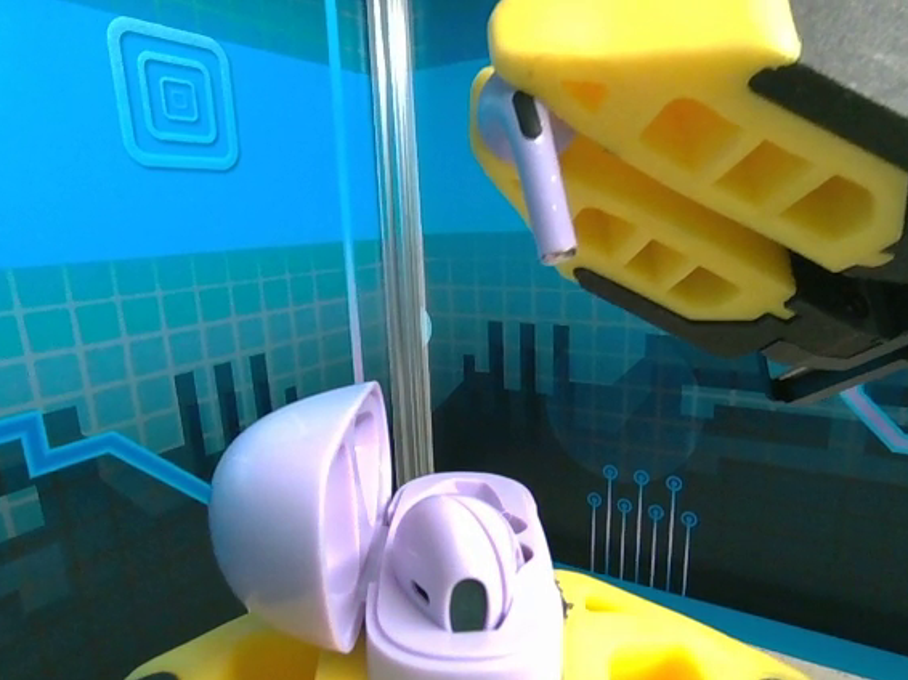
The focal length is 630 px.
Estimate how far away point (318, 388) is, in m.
0.721
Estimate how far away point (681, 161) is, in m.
0.089
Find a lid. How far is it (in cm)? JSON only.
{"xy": [302, 486], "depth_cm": 6.2}
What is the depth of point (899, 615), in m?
0.598
